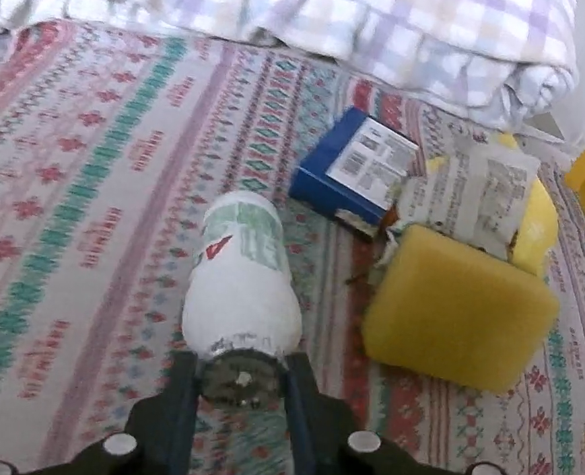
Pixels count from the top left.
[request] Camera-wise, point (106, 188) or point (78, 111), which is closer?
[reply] Pretty sure it's point (106, 188).
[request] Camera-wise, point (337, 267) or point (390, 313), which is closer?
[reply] Pretty sure it's point (390, 313).
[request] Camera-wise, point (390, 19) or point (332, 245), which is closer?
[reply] Pretty sure it's point (332, 245).
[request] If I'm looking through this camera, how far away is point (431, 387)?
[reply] It's about 19.0 centimetres away.
